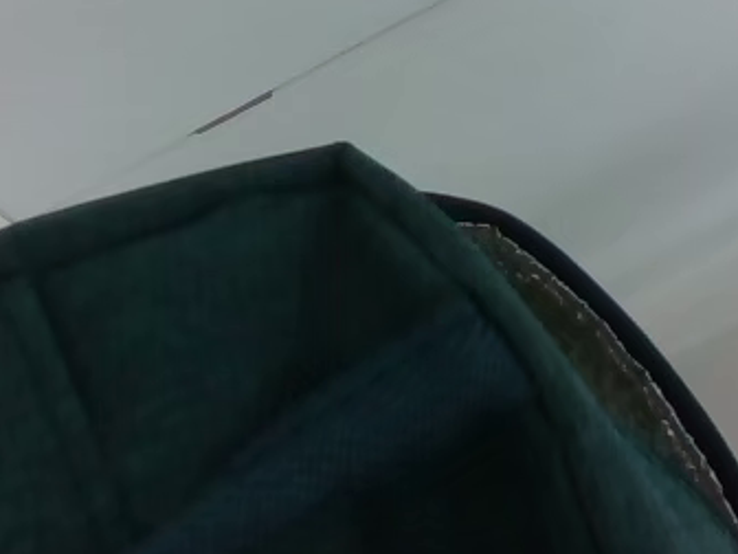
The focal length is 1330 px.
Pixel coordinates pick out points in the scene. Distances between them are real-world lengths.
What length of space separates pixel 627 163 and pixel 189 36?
0.415 metres

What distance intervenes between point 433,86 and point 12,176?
8.55 inches

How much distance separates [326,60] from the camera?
0.622 metres

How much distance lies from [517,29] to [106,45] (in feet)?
0.731

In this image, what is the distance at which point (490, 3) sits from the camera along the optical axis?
2.082 ft

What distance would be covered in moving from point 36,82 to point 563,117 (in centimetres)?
34.6

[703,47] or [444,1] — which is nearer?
[444,1]

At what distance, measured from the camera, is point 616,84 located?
77.6cm

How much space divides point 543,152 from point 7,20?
0.398 m

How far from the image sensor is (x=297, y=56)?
1.997 ft

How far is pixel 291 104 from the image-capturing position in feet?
2.117

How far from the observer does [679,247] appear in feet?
3.645

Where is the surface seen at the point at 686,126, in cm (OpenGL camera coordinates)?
(20.8, 9.9, -87.7)

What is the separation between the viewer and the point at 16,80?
21.49 inches

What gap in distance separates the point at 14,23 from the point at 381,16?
173mm

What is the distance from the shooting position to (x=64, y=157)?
2.018 ft

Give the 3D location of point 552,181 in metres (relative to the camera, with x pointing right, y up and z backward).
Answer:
(0.119, 0.062, -0.866)

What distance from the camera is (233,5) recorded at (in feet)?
1.813

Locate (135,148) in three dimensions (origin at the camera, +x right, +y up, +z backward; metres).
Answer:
(-0.111, 0.061, -0.630)
